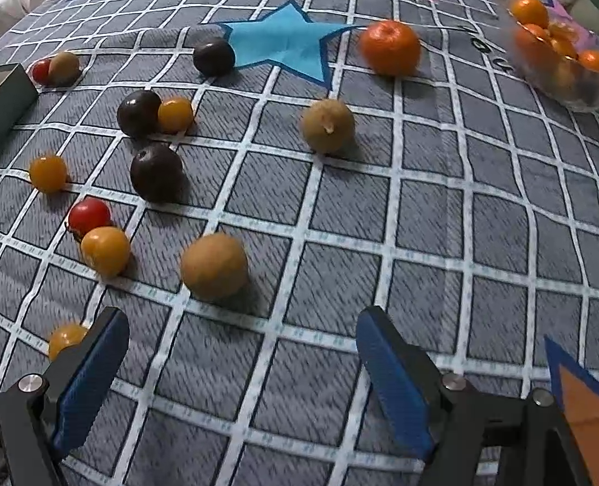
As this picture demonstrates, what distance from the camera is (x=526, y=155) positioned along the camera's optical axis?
0.177 metres

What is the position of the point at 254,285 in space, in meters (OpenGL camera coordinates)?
(-0.018, -0.017, -0.140)

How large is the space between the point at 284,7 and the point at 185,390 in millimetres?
289

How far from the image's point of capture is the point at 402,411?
82 mm

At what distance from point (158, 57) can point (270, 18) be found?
96 millimetres

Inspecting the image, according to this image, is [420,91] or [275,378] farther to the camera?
[420,91]

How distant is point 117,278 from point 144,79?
143 mm

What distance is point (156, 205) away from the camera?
0.157 metres

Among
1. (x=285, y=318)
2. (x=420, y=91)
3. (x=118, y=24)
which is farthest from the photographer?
(x=118, y=24)

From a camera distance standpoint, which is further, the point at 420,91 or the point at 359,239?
the point at 420,91

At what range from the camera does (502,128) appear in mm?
186

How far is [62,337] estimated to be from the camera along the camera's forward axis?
0.360 ft

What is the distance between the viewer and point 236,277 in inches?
4.93

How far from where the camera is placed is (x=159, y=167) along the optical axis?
0.144m

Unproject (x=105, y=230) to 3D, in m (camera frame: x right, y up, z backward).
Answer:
(-0.082, 0.005, -0.131)

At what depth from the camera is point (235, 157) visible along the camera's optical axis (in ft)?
0.555

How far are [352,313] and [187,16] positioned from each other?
0.898 feet

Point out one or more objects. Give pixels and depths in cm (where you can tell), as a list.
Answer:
- clear bowl (594, 98)
- brown round fruit (214, 268): 12.1 cm
- mandarin (389, 48): 18.0 cm
